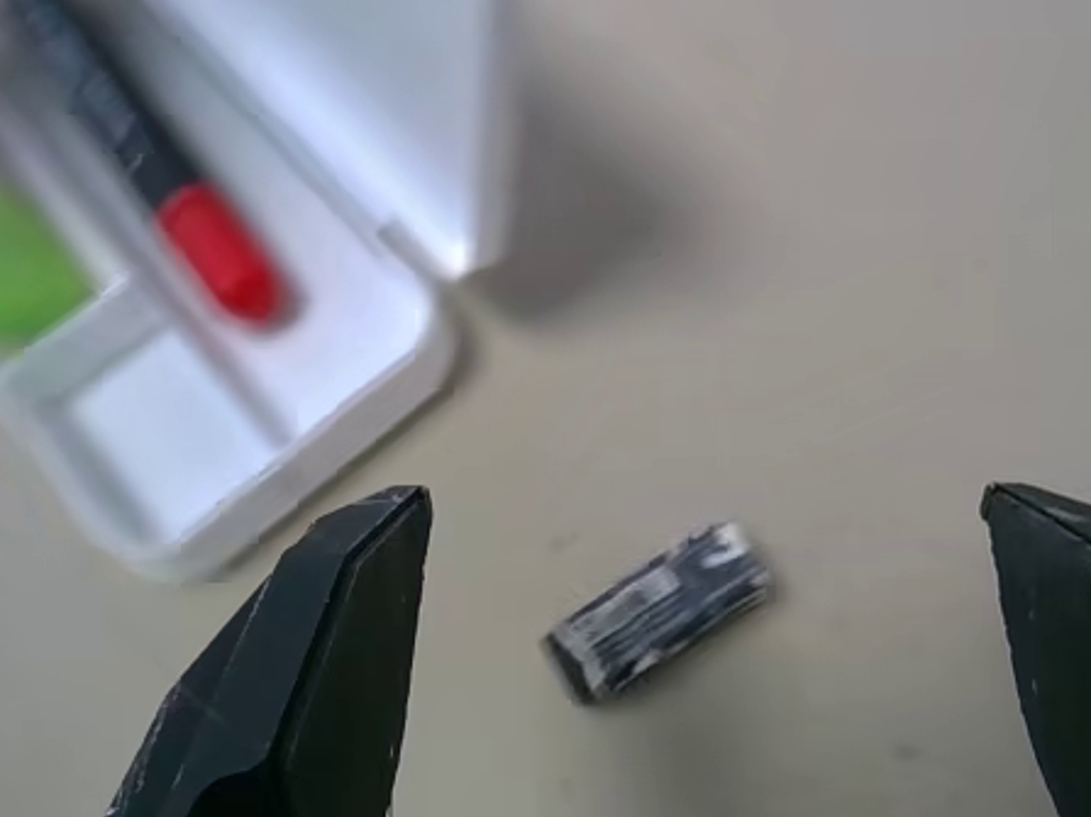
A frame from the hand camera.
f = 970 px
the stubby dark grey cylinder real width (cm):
1.7
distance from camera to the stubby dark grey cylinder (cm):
17.7
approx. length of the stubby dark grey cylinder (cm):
4.3
